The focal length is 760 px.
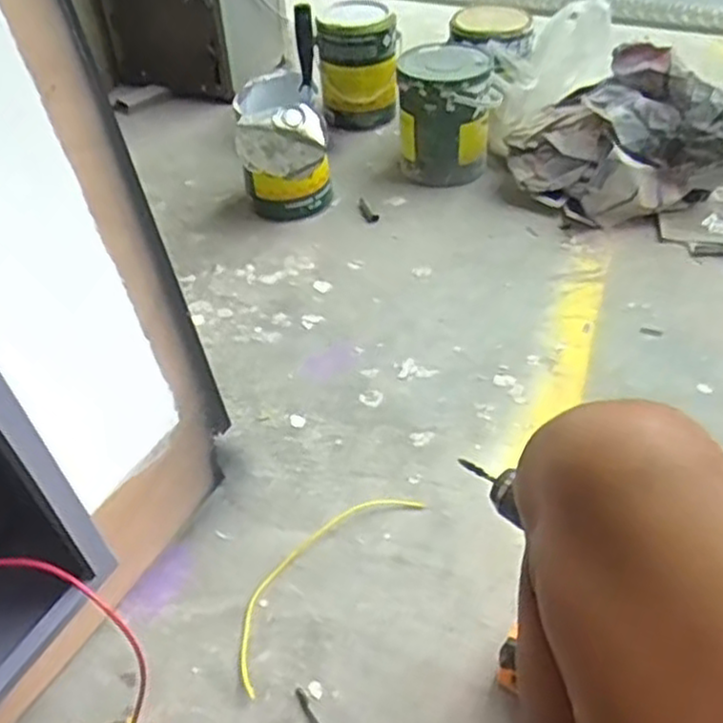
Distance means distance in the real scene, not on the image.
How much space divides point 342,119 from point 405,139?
0.808 feet

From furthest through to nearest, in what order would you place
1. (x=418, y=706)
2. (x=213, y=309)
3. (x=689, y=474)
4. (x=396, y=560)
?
(x=213, y=309), (x=396, y=560), (x=418, y=706), (x=689, y=474)

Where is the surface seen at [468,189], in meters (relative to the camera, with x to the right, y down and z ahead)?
(0.197, -0.317, 1.397)

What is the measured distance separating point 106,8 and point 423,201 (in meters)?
0.916

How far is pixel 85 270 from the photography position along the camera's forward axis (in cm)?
71.3

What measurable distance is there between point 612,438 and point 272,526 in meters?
0.545

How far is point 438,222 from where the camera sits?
1.298m

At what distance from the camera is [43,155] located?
64.4 cm

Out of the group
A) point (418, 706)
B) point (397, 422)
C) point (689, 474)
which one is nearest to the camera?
point (689, 474)

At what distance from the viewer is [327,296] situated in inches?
46.44

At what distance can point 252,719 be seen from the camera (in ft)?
2.322

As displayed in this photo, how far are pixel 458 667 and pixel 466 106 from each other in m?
0.987

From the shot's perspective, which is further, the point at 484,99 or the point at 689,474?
the point at 484,99

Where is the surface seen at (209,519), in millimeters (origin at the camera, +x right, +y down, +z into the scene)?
(-177, 183, 882)

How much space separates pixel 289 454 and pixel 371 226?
535 millimetres

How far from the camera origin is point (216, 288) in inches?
48.12

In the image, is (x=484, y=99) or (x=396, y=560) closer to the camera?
(x=396, y=560)

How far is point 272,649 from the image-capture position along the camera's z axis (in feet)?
2.496

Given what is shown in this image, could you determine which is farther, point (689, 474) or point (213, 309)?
point (213, 309)

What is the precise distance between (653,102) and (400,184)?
462mm

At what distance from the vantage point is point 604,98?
1.298 m

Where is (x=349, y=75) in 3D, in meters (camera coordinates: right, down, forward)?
(-0.024, -0.565, 1.504)

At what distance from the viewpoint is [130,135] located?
1.740 metres
